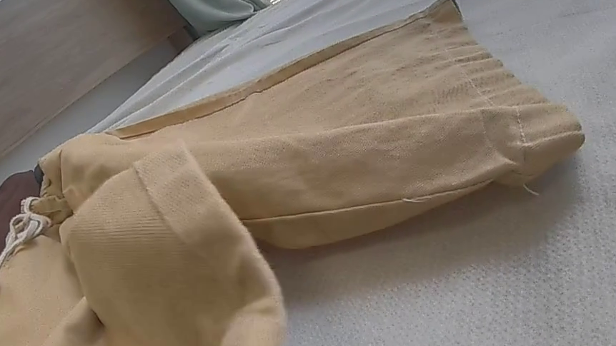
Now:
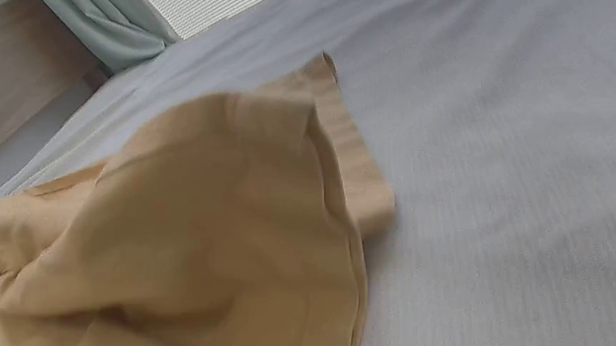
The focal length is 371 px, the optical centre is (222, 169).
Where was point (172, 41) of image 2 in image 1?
[262, 5]
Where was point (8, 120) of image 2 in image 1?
[92, 74]
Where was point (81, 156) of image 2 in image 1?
[170, 103]
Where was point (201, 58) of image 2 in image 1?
[300, 15]
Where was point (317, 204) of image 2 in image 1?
moved
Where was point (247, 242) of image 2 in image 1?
moved
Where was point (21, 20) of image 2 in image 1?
out of view
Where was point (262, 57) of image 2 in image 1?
[370, 11]
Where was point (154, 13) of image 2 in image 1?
out of view
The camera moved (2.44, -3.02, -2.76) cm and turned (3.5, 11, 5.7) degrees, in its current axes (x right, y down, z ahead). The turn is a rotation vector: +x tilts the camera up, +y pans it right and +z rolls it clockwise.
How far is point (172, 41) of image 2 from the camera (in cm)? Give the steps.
Same point in image 1: (262, 5)
Lens distortion: too large to triangulate
Depth by eye ≈ 126.9 cm
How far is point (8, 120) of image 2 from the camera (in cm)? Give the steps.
Same point in image 1: (92, 74)
Lens distortion: too large to triangulate
Depth by eye ≈ 106.7 cm
